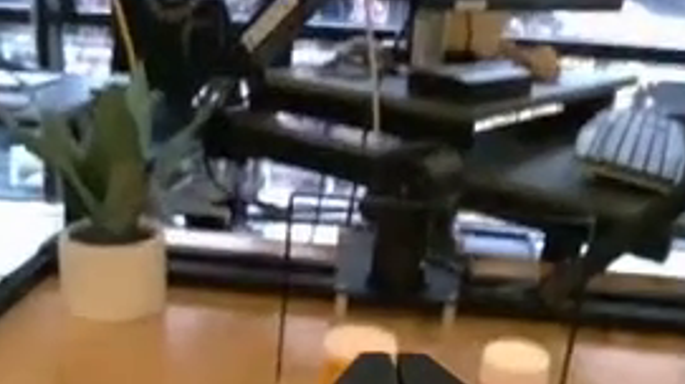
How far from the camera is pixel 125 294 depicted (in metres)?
0.746

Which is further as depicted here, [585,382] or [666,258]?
[666,258]

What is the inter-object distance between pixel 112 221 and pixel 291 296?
0.192 m

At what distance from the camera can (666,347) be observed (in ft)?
2.585

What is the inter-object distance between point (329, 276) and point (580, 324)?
261mm

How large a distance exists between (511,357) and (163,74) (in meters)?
0.501

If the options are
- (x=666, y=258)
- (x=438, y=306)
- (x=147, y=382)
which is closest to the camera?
(x=147, y=382)

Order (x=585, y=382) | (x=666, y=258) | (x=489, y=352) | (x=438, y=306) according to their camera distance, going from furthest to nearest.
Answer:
(x=666, y=258)
(x=438, y=306)
(x=585, y=382)
(x=489, y=352)

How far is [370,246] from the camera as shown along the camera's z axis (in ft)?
2.913

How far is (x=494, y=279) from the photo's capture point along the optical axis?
0.886m

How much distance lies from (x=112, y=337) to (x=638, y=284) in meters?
0.572

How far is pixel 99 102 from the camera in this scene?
0.725 metres

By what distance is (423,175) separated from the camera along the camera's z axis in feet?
2.581

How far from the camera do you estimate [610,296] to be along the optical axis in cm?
88.2

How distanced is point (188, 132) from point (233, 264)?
0.168m

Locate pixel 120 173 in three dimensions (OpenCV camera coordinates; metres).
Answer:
(-0.200, -0.017, 0.733)

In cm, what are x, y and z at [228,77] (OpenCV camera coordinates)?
(-12.1, -12.1, 87.4)

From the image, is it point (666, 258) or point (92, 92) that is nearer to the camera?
point (92, 92)

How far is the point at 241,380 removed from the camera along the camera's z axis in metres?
0.644

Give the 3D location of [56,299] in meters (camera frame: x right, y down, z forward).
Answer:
(-0.278, 0.105, 0.784)

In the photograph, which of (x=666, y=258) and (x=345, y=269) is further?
(x=666, y=258)

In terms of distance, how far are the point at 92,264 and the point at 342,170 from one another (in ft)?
0.852

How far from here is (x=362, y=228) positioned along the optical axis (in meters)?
0.906
